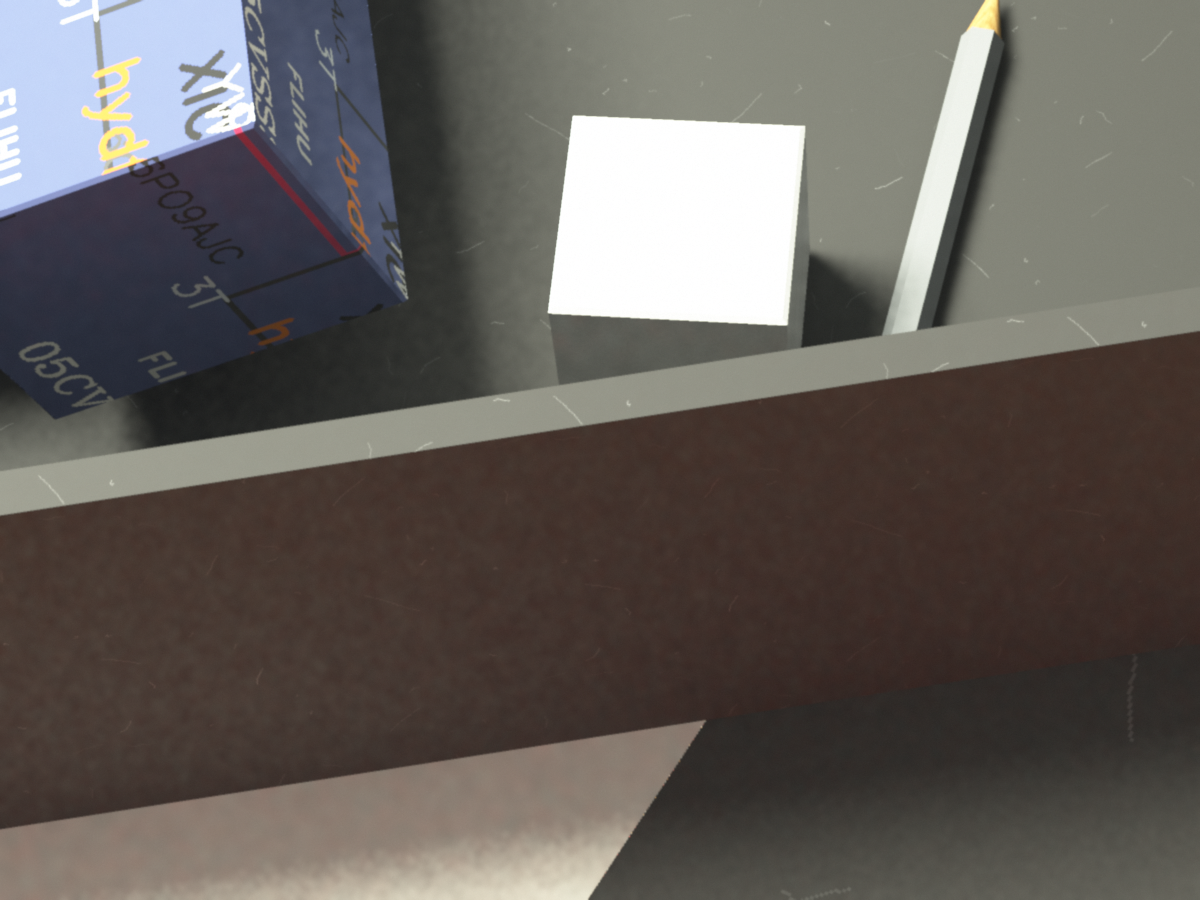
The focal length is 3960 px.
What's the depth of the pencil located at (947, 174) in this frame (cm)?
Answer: 82.9 centimetres
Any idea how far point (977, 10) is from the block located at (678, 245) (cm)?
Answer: 11.8 centimetres
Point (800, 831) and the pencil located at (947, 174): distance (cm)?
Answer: 14.8 centimetres
